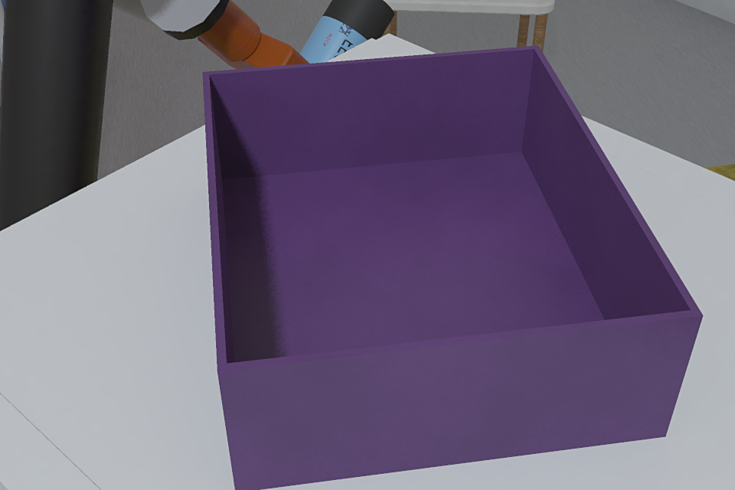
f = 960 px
depth of the point at [240, 283]
~1.1ft
depth of the bin at [426, 253]
~1.2ft
depth of the point at [653, 465]
~0.9ft
